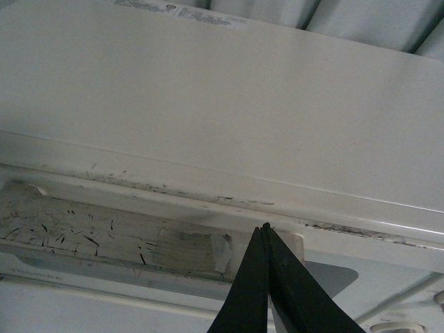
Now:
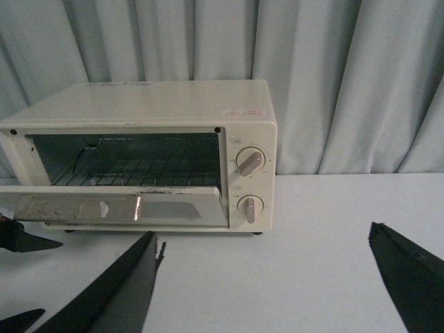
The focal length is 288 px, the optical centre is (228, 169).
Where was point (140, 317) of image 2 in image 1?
on the gripper
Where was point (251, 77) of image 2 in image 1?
[414, 50]
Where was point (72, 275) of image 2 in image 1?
out of view
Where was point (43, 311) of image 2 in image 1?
out of view
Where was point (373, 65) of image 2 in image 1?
out of view
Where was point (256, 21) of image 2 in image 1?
out of view
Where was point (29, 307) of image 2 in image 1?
out of view
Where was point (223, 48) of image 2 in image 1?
out of view
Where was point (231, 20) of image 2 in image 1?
out of view
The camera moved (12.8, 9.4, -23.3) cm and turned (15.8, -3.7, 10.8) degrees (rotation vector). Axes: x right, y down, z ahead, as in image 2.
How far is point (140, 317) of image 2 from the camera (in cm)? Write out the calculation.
Match in image 1: it moves with the camera, so can't triangulate
Estimated depth ≈ 8.5 cm
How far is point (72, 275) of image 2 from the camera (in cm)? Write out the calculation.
Match in image 1: out of view, so can't triangulate
Estimated depth ≈ 38.1 cm
